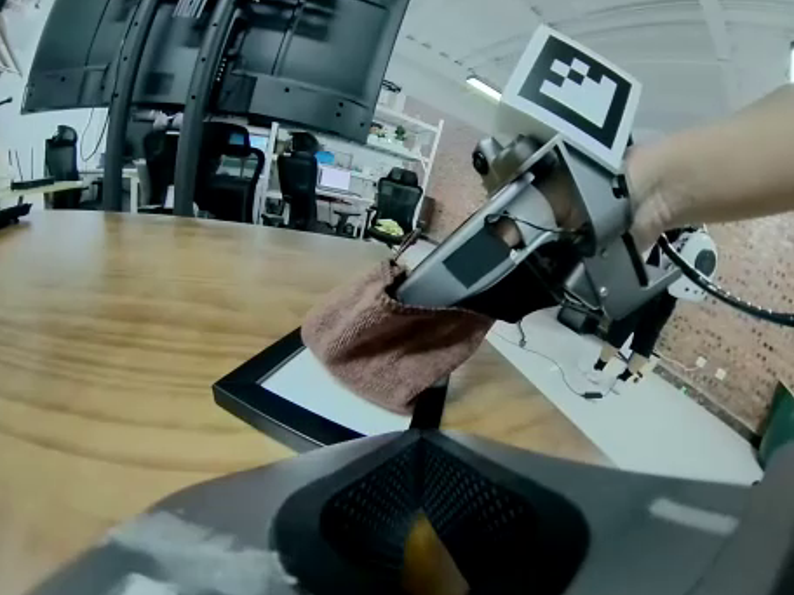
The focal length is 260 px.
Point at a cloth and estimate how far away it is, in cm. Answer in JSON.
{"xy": [390, 350], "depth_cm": 13.5}
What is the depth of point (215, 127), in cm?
119.0
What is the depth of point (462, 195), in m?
4.64
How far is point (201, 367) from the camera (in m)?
0.13
